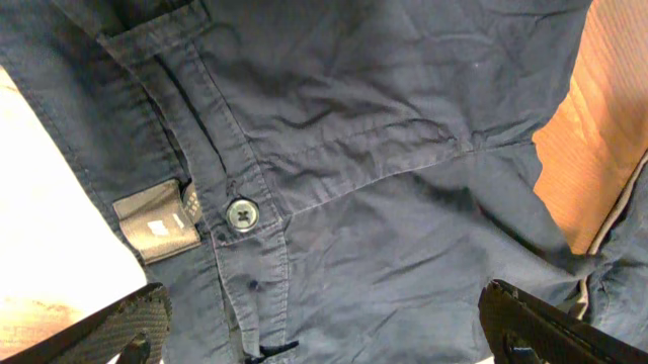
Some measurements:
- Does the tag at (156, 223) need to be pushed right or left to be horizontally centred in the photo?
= right
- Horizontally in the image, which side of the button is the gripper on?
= right
